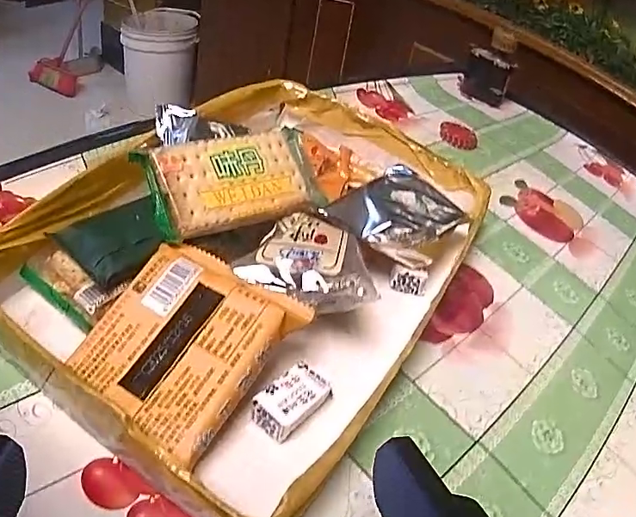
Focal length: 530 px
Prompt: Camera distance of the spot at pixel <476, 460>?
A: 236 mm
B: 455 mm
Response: A

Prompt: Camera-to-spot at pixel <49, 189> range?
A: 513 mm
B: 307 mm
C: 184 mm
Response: B

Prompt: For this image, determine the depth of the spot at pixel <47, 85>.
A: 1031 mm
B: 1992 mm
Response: B

